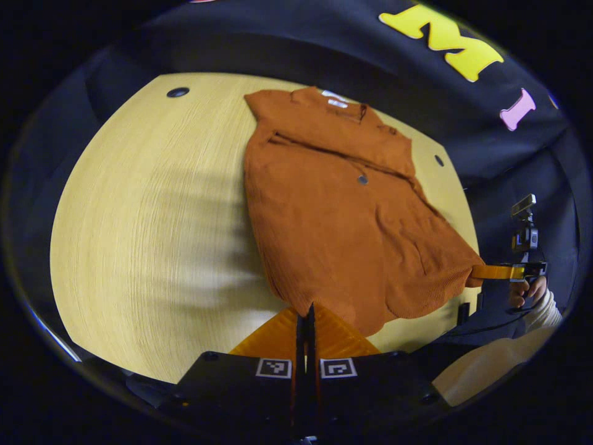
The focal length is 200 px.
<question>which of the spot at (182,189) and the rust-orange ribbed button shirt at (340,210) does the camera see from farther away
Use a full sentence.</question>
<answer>Of the spot at (182,189) and the rust-orange ribbed button shirt at (340,210), the camera is farther from the rust-orange ribbed button shirt at (340,210).</answer>
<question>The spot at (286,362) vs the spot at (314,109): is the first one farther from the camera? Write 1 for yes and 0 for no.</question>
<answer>0</answer>
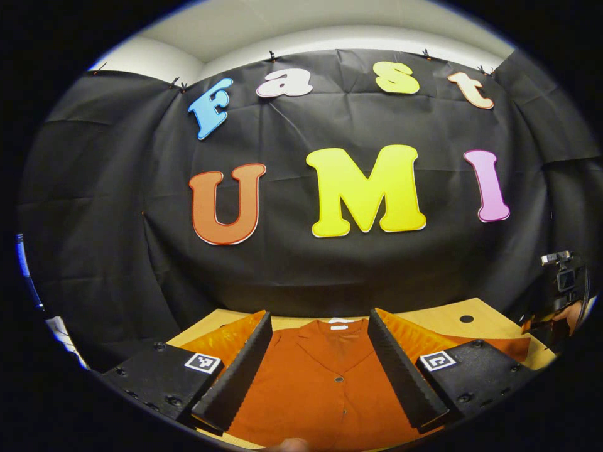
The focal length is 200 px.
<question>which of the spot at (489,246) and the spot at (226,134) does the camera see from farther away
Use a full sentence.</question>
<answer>Of the spot at (489,246) and the spot at (226,134), the camera is farther from the spot at (226,134).</answer>
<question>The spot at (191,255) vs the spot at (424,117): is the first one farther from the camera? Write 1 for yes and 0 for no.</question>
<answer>1</answer>
